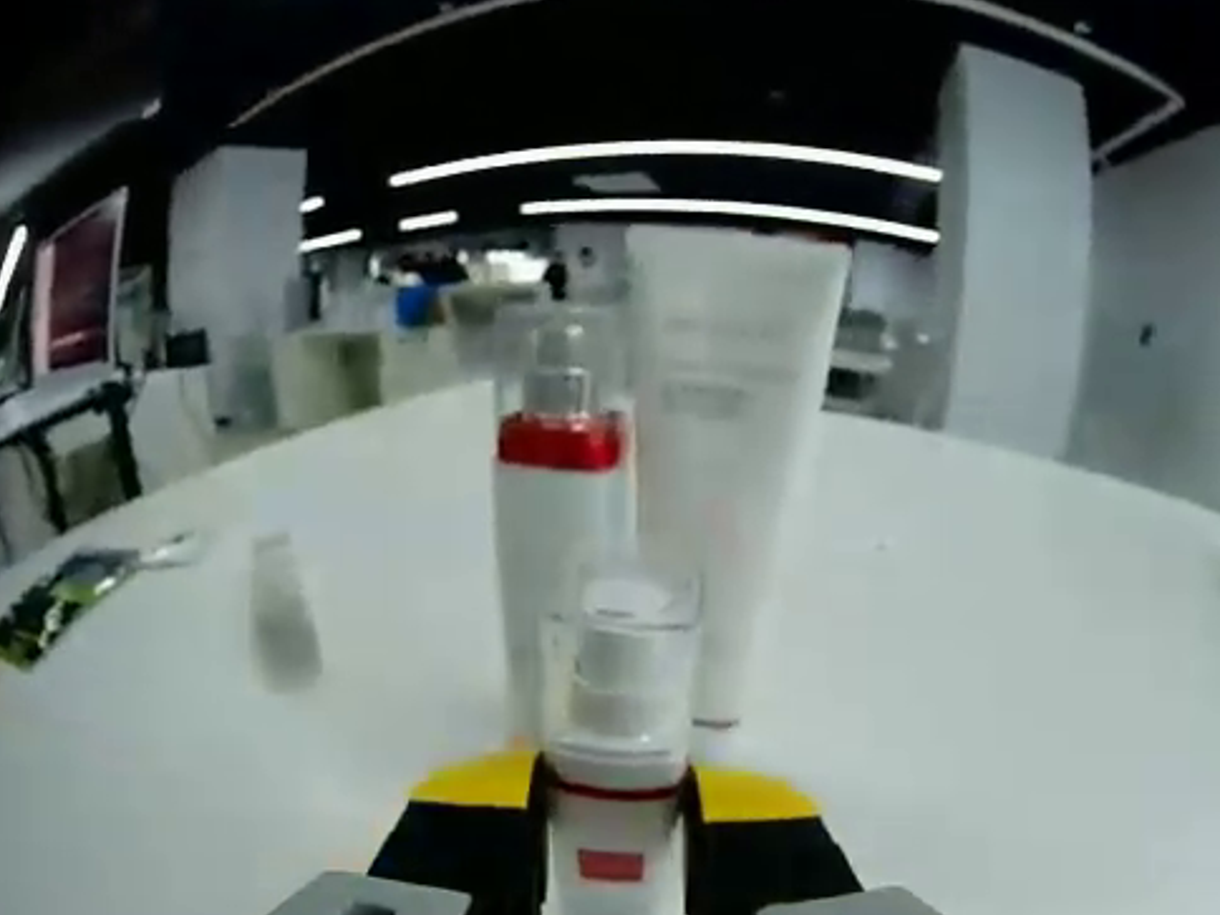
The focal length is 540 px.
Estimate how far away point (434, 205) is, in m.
4.172
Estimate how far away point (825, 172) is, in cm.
363.0
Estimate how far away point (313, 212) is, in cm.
358.2
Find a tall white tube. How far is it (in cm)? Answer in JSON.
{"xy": [737, 311], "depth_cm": 12.7}
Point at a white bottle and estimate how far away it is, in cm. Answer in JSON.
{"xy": [558, 369], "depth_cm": 15.1}
